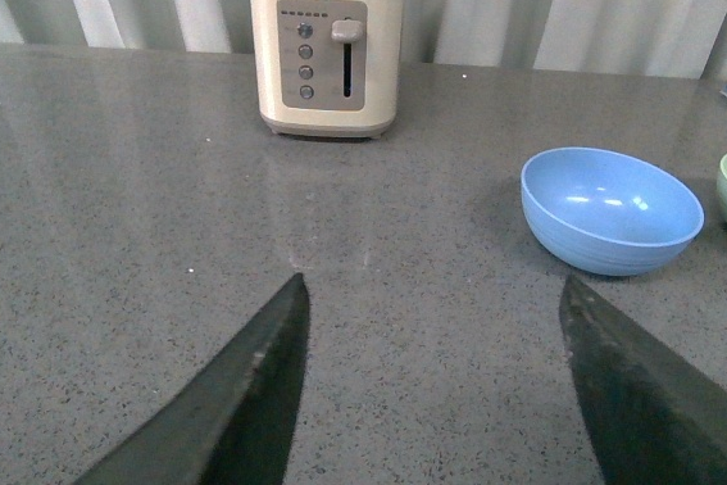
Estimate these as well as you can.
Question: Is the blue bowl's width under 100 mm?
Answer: no

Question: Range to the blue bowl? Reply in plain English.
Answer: The blue bowl has a depth from the camera of 440 mm.

